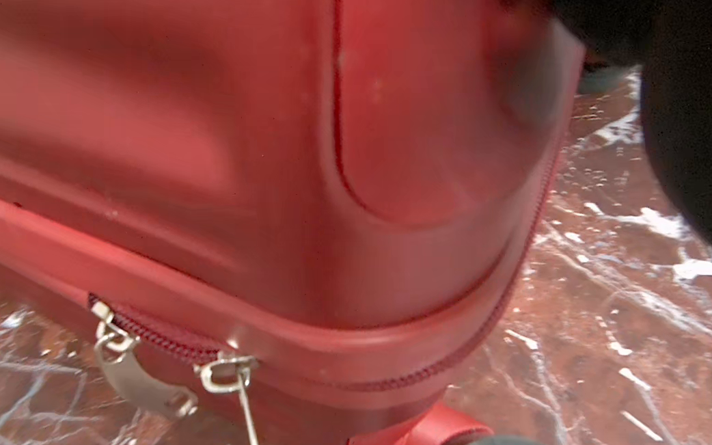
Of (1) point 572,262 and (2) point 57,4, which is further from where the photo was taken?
(1) point 572,262

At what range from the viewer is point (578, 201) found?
0.315 metres

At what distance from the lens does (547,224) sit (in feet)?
0.989

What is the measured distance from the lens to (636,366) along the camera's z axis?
245 mm

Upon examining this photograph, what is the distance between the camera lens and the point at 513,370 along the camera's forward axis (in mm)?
238

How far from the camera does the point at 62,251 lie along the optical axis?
10.1 centimetres

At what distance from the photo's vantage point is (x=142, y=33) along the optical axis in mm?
58

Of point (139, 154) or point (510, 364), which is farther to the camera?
point (510, 364)

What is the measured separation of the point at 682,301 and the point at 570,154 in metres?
0.112

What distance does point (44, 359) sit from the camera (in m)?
0.221

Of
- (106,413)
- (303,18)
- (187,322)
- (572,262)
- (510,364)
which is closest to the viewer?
(303,18)

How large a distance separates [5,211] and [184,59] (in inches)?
3.20

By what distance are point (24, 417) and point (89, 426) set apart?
0.118ft

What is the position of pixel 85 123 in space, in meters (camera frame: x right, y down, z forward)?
(-0.045, -0.015, 0.069)

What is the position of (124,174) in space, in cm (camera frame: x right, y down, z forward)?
(-4.0, -0.8, 7.3)

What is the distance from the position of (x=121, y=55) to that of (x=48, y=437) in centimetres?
21.5

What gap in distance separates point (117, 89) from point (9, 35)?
20 millimetres

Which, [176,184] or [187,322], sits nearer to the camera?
[176,184]

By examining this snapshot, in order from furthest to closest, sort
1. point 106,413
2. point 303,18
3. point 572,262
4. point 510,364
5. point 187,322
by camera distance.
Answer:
point 572,262, point 510,364, point 106,413, point 187,322, point 303,18

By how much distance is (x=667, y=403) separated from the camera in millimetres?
234

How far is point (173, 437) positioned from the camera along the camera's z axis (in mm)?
203

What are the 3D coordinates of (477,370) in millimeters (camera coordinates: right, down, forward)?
(57, 68, 237)

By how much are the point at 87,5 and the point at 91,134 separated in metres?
0.020
